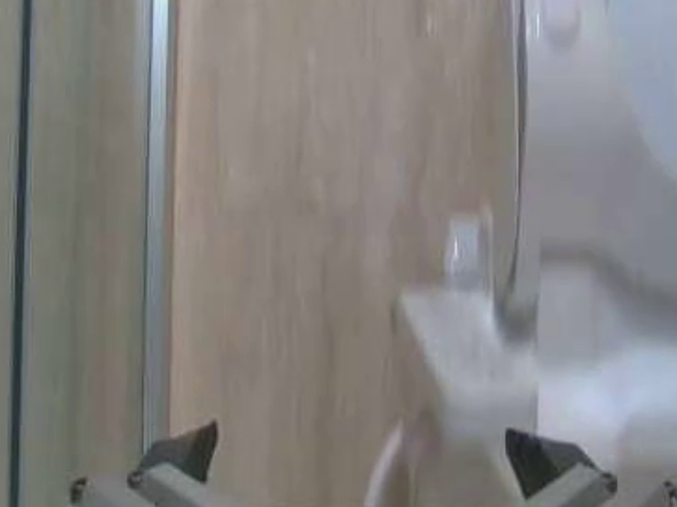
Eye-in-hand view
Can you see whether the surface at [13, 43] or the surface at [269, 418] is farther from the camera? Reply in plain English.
The surface at [269, 418] is further away.
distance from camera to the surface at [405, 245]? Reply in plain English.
About 34.6in.
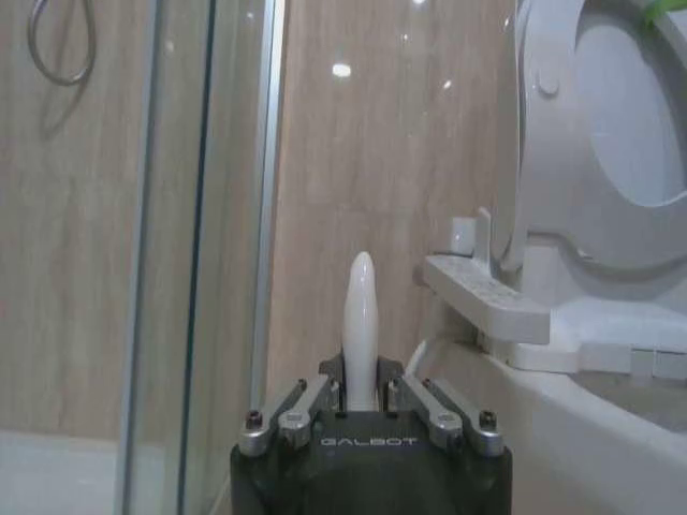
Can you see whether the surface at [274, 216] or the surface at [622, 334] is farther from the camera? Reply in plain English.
The surface at [274, 216] is further away.
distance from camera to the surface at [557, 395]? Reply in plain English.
About 14.8in.
